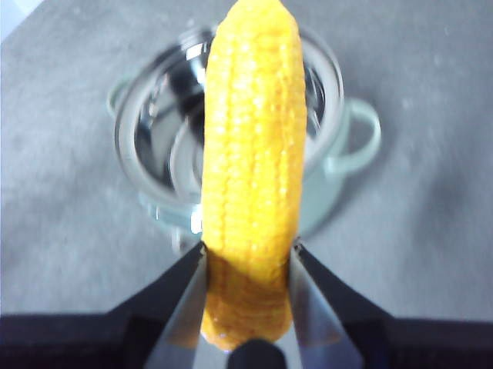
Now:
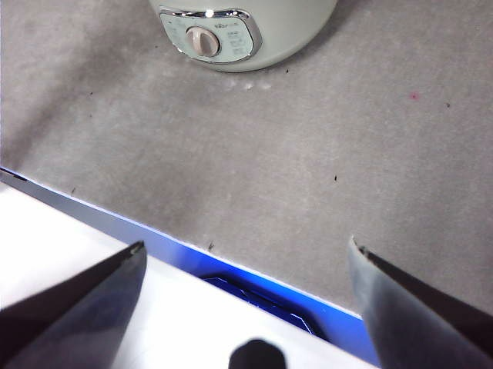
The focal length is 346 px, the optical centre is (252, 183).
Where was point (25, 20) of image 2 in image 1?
[16, 134]
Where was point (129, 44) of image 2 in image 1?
[118, 185]
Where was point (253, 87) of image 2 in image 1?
hidden
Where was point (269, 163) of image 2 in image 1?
out of view
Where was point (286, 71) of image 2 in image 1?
hidden
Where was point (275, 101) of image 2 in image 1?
hidden
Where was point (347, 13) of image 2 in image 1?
[358, 191]
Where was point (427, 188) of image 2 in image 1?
out of view
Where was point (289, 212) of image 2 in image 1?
out of view
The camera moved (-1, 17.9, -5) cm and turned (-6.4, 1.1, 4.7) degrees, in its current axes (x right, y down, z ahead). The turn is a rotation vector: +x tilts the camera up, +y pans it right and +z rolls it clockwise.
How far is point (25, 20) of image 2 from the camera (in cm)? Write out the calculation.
Same point in image 1: (16, 134)
Lens distortion: small
Without the rotation = (16, 134) rotated by (6.4, -1.1, -4.7) degrees = (-4, 114)
Disparity in y = 114 - 20 = 94 px
Pixels from centre = 114 - 183 = -69 px
Depth = (focal length · move down - pixels from centre · move ahead) / disparity = (346 · 17.9 - (-69) · (-5)) / 94 = (6193.4 - 345) / 94 = 5848.4 / 94 = 62.2 cm
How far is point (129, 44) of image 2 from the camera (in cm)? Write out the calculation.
Same point in image 1: (118, 185)
Lens distortion: small
Without the rotation = (118, 185) rotated by (6.4, -1.1, -4.7) degrees = (109, 158)
Disparity in y = 158 - 44 = 114 px
Pixels from centre = 158 - 183 = -25 px
Depth = (focal length · move down - pixels from centre · move ahead) / disparity = (346 · 17.9 - (-25) · (-5)) / 114 = (6193.4 - 125) / 114 = 6068.4 / 114 = 53.2 cm
